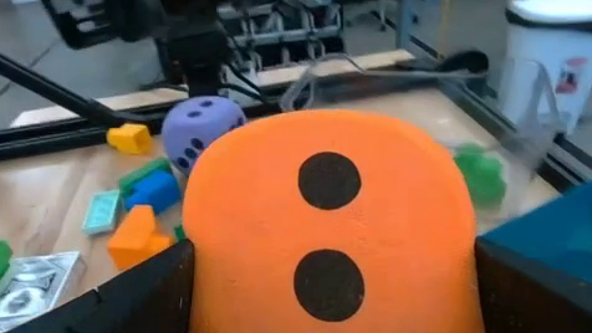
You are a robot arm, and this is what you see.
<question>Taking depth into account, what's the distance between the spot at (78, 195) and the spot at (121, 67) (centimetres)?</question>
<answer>Somewhere around 287.6 cm.</answer>
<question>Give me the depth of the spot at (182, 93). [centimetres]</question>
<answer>Around 70.6 cm.</answer>
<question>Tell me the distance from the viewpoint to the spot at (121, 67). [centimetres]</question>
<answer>Roughly 305.8 cm.</answer>
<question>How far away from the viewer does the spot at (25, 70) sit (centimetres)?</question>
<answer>Roughly 53.9 cm.</answer>
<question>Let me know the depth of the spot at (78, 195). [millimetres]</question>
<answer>It's roughly 500 mm from the lens.</answer>
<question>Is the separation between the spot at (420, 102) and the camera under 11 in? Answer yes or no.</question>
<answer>No.</answer>
